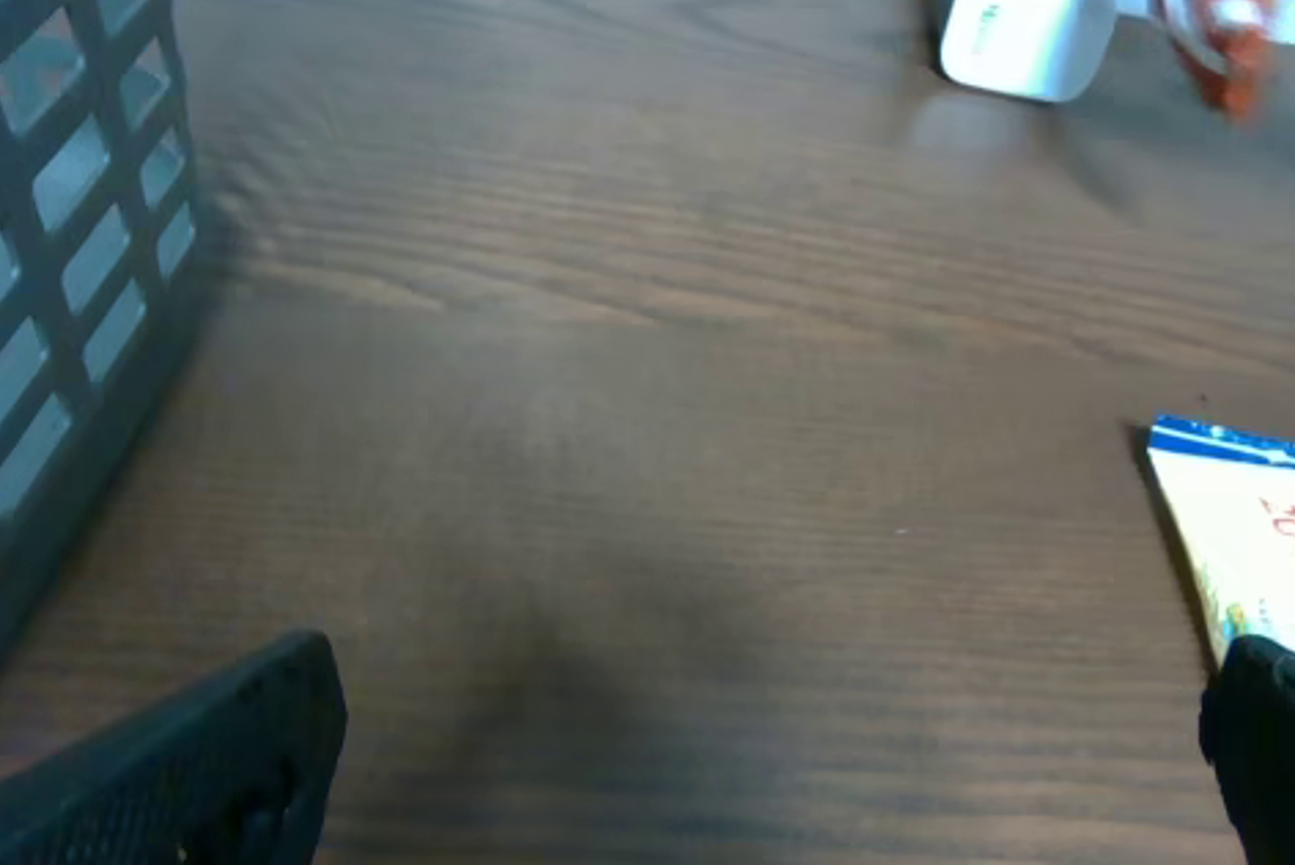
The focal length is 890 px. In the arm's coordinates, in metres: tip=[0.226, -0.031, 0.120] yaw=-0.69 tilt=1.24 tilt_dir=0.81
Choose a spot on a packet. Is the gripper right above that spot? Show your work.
Packet: at (1211, 9)
Going straight down, the gripper lands: below the image
Offset right in the image ≈ 0.185 m
Offset up in the image ≈ 0.308 m
Image right, in the arm's axes = (cos(yaw), sin(yaw)) = (cos(-0.69), sin(-0.69)) = (0.771, -0.637)
Image up, in the arm's axes = (-sin(yaw), cos(yaw)) = (0.637, 0.771)
Move = offset right · image right + offset up · image up = 0.185 · (0.771, -0.637) + 0.308 · (0.637, 0.771) = (0.339, 0.120) m
Target = tip + move = (0.226, -0.031) + (0.339, 0.120) = (0.565, 0.089) m
Distance to move = √(0.339² + 0.120²) = 0.360 m
Lined up (within 0.02 m)? 0.360 ≥ 0.02, so no
